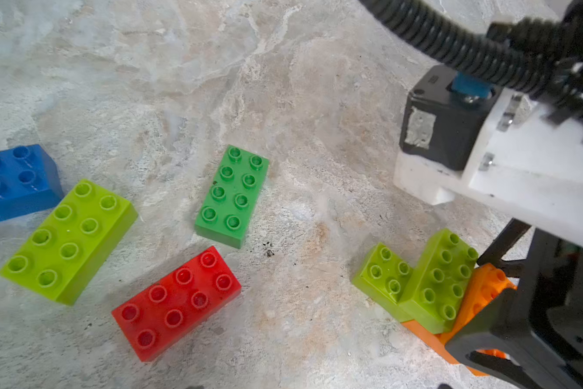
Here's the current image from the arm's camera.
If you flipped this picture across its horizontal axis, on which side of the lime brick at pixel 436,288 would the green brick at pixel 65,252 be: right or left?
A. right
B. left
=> B
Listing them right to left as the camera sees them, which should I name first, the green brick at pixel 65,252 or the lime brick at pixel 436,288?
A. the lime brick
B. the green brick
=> A
